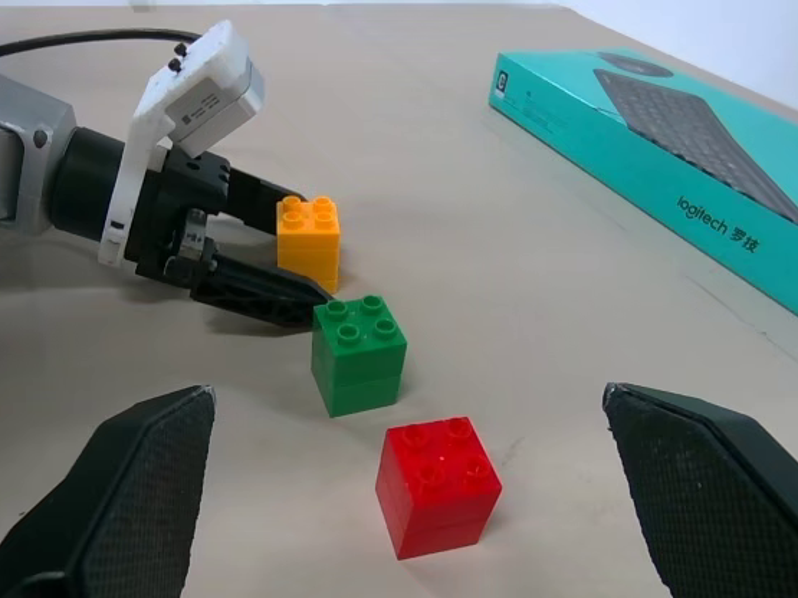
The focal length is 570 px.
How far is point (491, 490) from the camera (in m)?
0.17
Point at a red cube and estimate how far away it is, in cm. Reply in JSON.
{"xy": [439, 482], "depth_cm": 17.4}
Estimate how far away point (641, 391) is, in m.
0.09
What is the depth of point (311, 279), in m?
0.27
